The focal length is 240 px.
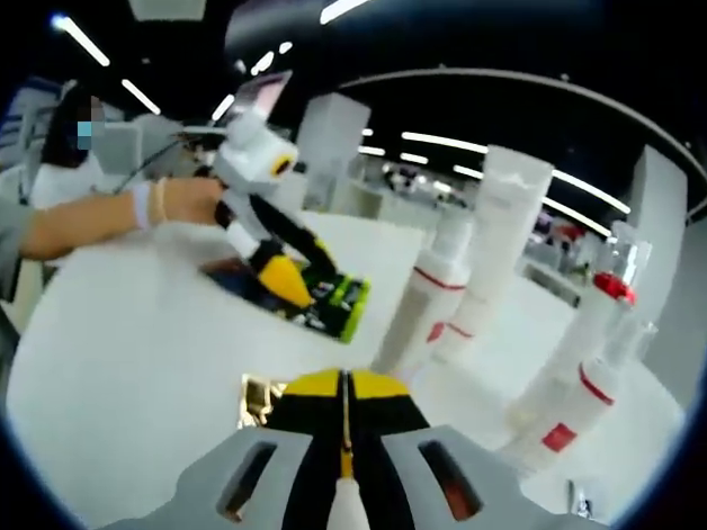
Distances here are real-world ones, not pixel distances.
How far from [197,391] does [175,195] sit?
224 millimetres

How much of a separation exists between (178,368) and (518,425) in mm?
246

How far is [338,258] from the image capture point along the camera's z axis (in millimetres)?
370

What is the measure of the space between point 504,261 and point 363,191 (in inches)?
134.93

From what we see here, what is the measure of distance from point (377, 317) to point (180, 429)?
0.672 ft

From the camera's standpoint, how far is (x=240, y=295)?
0.673 feet

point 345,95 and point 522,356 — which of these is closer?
point 522,356

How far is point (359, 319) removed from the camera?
23.2 cm

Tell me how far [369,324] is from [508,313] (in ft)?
0.99

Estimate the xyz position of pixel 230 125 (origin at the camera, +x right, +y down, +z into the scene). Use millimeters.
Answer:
(-123, -142, 188)

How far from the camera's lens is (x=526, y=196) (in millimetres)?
141

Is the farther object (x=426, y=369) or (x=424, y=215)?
(x=424, y=215)

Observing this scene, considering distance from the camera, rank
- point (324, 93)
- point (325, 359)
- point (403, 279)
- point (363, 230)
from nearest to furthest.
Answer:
point (325, 359)
point (403, 279)
point (363, 230)
point (324, 93)

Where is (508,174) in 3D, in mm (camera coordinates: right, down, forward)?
(121, -70, 148)

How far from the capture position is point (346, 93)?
153.68 inches

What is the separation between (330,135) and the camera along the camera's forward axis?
404.3 centimetres

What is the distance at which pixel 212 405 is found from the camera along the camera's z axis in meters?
0.10

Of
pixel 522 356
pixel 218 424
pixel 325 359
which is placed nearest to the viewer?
pixel 218 424

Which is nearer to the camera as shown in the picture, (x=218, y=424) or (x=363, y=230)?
(x=218, y=424)

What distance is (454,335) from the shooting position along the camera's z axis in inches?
7.28

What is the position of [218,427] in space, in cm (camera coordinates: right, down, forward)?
(-7.0, 8.5, 9.0)

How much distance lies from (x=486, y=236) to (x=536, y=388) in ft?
0.40

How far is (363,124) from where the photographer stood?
4.33m
